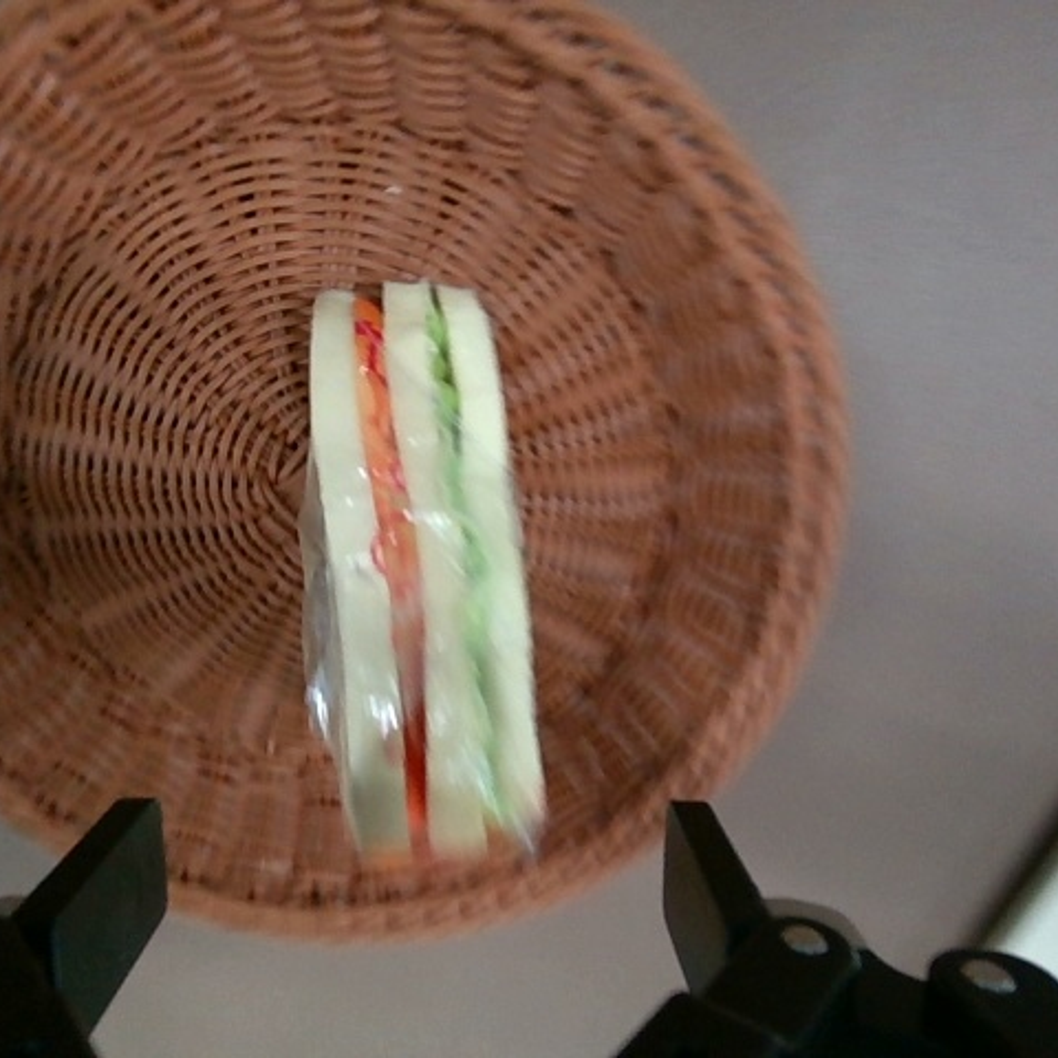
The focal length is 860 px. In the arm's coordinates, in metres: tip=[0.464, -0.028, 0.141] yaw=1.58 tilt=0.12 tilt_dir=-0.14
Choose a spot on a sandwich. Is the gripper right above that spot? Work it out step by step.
Sandwich: at (430, 710)
Going straight down, the gripper lands at: (432, 730)
Offset right in the image ≈ -0.001 m
Offset up in the image ≈ 0.004 m
Image right, in the arm's axes = (cos(yaw), sin(yaw)) = (cos(1.58), sin(1.58)) = (-0.009, 1.000)
Image up, in the arm's axes = (-sin(yaw), cos(yaw)) = (-1.000, -0.009)
Move = offset right × image right + offset up × image up = -0.001 × (-0.009, 1.000) + 0.004 × (-1.000, -0.009) = (-0.004, -0.001) m
Target = tip + move = (0.464, -0.028) + (-0.004, -0.001) = (0.460, -0.029) m
Distance to move = √((-0.004)² + (-0.001)²) = 0.004 m
Lined up (within 0.02 m)? 0.004 < 0.02, so yes
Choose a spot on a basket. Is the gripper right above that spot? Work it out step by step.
Basket: at (89, 230)
Going straight down, the gripper lands at: (432, 730)
Offset right in the image ≈ -0.108 m
Offset up in the image ≈ 0.115 m
Image right, in the arm's axes = (cos(yaw), sin(yaw)) = (cos(1.58), sin(1.58)) = (-0.009, 1.000)
Image up, in the arm's axes = (-sin(yaw), cos(yaw)) = (-1.000, -0.009)
Move = offset right × image right + offset up × image up = -0.108 × (-0.009, 1.000) + 0.115 × (-1.000, -0.009) = (-0.114, -0.109) m
Target = tip + move = (0.464, -0.028) + (-0.114, -0.109) = (0.350, -0.137) m
Distance to move = √((-0.114)² + (-0.109)²) = 0.158 m
Lined up (within 0.02 m)? 0.158 ≥ 0.02, so no
